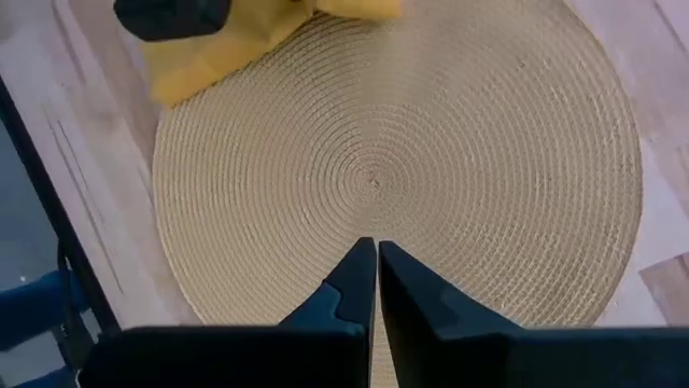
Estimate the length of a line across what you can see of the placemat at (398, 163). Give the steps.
Physical span ≈ 37.4 cm
Endpoints: (153, 163), (641, 163)
Apparent span = 641 − 153 = 488 px
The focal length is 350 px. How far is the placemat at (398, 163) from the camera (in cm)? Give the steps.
Depth = focal length × physical span / apparent span = 350 × 37.4 / 488 = 26.8 cm
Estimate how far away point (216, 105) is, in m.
0.29
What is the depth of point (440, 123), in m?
0.26
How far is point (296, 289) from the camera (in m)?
0.28
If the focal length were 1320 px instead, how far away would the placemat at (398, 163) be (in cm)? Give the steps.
Depth = focal length × physical span / apparent span = 1320 × 37.4 / 488 = 101.2 cm
